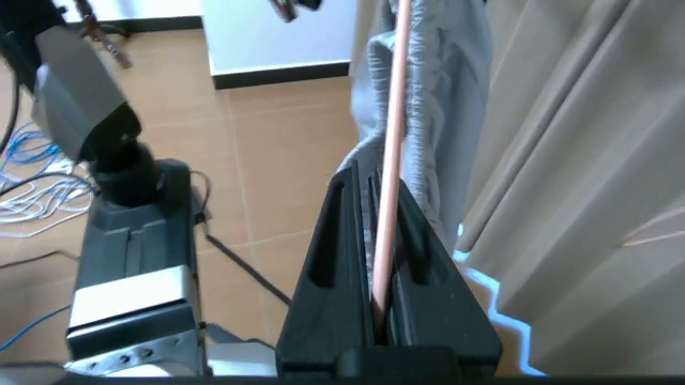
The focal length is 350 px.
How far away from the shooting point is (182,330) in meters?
0.449

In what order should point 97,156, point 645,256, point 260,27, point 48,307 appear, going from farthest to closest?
point 260,27 → point 48,307 → point 645,256 → point 97,156

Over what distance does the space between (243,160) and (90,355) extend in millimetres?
1378

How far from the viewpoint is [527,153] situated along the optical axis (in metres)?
0.849

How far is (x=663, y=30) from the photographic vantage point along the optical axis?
20.51 inches

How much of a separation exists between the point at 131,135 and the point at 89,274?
0.195m

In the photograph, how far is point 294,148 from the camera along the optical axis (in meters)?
1.797

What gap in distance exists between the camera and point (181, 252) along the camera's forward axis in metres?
0.500

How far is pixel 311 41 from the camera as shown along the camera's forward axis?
2.186 meters

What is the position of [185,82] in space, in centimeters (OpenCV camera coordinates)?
(-97.8, -70.0, 219.1)

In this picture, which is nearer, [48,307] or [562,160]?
[562,160]

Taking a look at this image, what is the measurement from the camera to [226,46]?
6.937 feet

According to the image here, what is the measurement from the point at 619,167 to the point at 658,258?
0.585ft

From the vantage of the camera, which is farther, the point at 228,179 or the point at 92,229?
the point at 228,179

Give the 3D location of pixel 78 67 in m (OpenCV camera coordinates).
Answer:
(-0.303, -0.146, 0.399)

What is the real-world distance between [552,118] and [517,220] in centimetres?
32.9

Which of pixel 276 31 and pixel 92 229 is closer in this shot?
pixel 92 229

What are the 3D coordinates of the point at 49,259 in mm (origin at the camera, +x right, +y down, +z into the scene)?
(-1148, 262, 1357)

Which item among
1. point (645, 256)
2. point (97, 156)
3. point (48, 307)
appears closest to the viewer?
point (97, 156)

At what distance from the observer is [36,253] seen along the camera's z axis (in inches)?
53.97

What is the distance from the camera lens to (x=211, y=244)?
1.374 meters

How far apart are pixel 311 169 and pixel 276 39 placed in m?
0.984

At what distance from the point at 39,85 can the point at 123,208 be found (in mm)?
209
